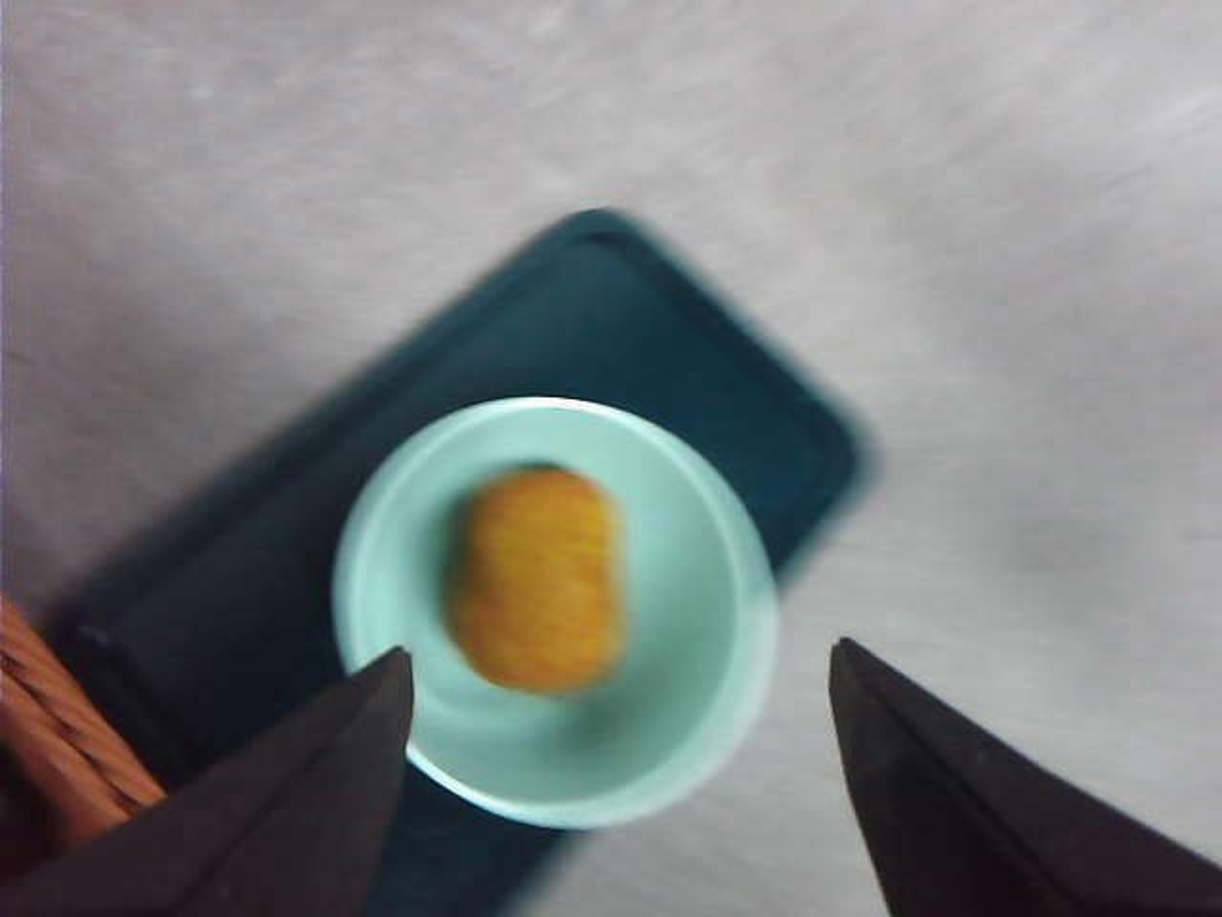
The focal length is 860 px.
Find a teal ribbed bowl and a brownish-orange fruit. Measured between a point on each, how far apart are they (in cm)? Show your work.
Teal ribbed bowl: pixel (690, 746), depth ≈ 25.6 cm
Brownish-orange fruit: pixel (535, 575), depth ≈ 26.4 cm
Offset in the image plane ≈ 6.7 cm
Depth offset = 26.4 - 25.6 = 0.8 cm
Distance = √(offset in the image plane² + depth offset²) = √(6.7² + 0.8²) = 6.7 cm
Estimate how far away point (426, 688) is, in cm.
27.8
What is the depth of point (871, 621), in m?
0.335
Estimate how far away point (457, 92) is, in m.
0.385
